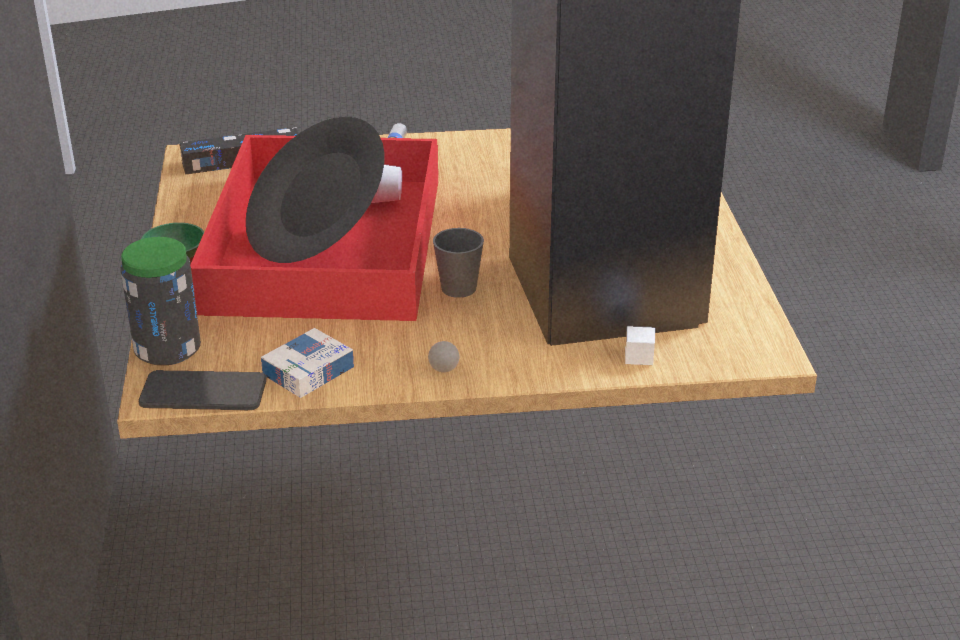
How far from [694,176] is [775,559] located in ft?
3.14

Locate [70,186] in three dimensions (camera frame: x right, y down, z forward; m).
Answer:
(-1.048, -0.342, 3.621)

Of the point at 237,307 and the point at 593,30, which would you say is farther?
the point at 237,307

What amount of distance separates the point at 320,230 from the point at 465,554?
2.519 ft

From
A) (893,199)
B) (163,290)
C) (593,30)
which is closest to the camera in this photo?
(593,30)

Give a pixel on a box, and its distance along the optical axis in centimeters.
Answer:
(307, 362), 177.3 centimeters

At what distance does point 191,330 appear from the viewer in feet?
5.94

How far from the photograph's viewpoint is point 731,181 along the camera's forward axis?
11.926ft

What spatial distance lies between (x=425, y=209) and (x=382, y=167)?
10.7 centimetres

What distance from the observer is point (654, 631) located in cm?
232.3

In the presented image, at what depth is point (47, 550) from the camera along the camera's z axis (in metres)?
2.07

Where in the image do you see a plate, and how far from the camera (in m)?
[315,189], 2.010 m

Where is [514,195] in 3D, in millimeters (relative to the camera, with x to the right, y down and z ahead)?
(48, -172, 1954)

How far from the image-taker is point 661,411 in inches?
111.06

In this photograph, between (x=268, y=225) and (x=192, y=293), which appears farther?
(x=268, y=225)

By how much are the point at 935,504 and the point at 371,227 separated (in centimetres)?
119.9

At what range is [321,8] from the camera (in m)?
4.65

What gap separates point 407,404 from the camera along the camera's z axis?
1756 millimetres

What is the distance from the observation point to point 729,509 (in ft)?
8.45
